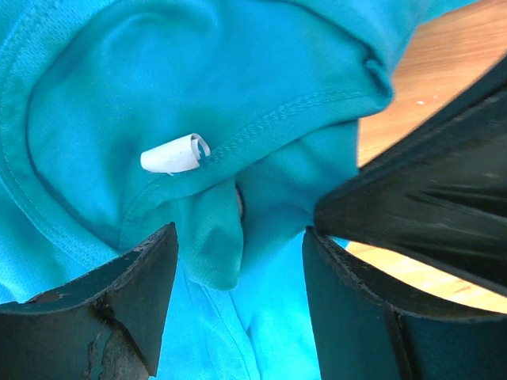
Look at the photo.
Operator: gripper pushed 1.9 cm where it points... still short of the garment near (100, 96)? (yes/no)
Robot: Yes.
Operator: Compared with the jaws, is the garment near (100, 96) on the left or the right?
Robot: Left.
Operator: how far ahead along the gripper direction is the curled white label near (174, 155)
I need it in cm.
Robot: 1.6 cm.
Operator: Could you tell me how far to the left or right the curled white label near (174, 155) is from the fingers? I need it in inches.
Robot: Left 1.0 in.
